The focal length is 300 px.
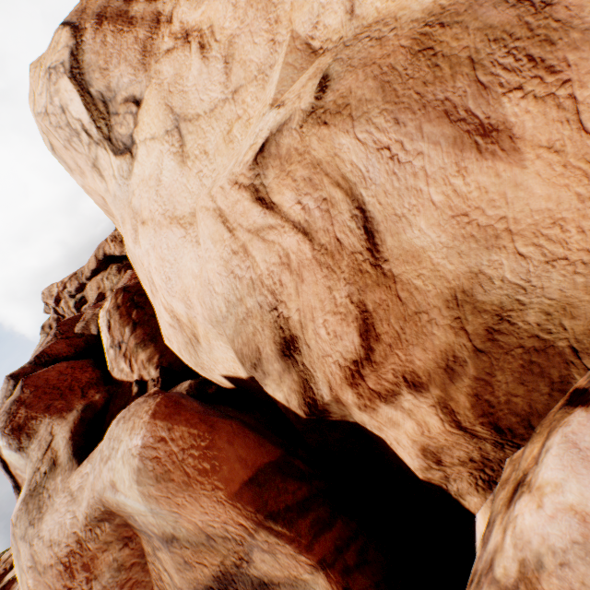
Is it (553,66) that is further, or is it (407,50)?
(407,50)

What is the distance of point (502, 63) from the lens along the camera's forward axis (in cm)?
248

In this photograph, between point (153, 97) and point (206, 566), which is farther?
point (153, 97)

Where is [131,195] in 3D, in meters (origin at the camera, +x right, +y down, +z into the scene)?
(-3.65, -2.21, 6.57)

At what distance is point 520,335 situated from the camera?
2725mm

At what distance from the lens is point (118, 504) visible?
4.20 meters

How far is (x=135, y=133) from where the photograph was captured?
6180mm

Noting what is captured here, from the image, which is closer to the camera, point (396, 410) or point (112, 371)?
point (396, 410)

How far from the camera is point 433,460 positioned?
3.33 metres

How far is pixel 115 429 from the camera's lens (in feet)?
14.7

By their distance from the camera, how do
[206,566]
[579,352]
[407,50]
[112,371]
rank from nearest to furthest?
[579,352]
[407,50]
[206,566]
[112,371]

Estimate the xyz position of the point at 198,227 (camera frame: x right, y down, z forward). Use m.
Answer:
(-1.63, -1.14, 4.98)

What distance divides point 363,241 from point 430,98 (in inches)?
53.8

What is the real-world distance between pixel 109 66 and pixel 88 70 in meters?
0.63

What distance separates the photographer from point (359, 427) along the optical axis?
12.4 feet

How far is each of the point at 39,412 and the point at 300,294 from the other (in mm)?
8529

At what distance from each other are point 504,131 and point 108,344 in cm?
1009

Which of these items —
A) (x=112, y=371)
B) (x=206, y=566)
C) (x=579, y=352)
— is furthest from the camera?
(x=112, y=371)

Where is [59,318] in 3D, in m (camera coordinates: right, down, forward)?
(-27.35, 2.73, 34.25)

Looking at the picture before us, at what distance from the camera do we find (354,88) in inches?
117

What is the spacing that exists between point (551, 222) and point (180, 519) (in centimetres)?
513

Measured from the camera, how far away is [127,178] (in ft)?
21.8

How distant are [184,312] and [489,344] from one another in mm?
4603
